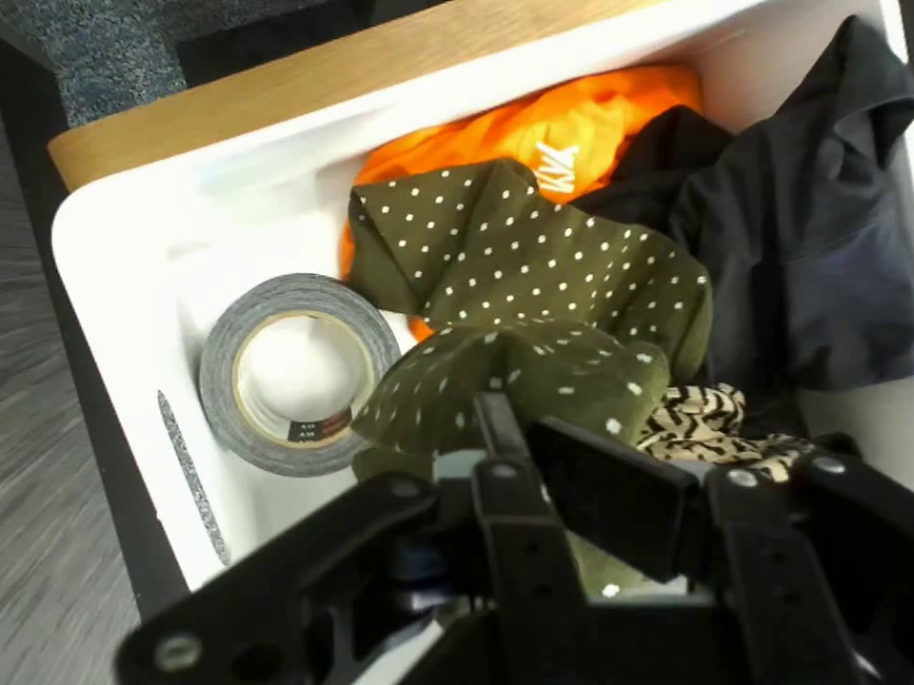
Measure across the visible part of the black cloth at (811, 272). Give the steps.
Real size ≈ 14.8 cm
Edges: (740, 134), (869, 384)
Size in the image = √((869 - 740)² + (384 - 134)²) = 281 px
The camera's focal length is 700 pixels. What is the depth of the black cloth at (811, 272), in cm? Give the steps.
Distance from the camera = focal length × real size / size in the image = 700 × 14.8 / 281 = 36.9 cm
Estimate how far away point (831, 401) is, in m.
0.414
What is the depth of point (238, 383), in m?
0.409
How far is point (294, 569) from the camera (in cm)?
9.9
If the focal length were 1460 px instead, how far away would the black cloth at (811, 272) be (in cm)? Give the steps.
Distance from the camera = focal length × real size / size in the image = 1460 × 14.8 / 281 = 76.9 cm
